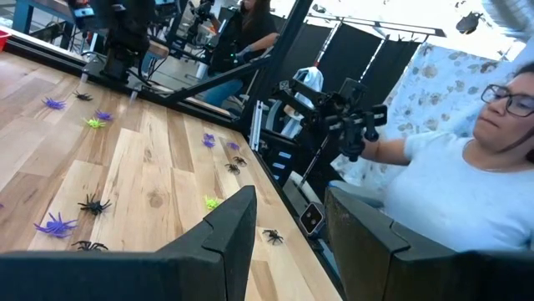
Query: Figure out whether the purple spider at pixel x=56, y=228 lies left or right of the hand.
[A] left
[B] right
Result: [A]
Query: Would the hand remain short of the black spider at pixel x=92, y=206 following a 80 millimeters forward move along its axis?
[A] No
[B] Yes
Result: [B]
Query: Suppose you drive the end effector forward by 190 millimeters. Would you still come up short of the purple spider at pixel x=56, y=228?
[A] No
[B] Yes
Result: [A]
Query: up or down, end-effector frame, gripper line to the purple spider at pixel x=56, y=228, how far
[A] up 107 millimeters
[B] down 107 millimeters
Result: [B]
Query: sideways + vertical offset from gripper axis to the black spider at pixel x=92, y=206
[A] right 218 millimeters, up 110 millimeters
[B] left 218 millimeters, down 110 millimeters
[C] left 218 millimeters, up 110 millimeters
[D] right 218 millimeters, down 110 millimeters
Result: [B]
